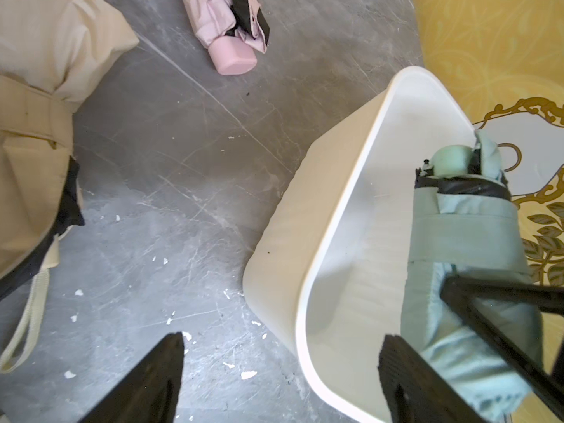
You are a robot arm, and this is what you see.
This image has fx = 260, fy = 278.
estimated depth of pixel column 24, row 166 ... 13.9 centimetres
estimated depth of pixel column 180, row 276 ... 24.1 centimetres
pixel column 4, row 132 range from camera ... 14.4 centimetres
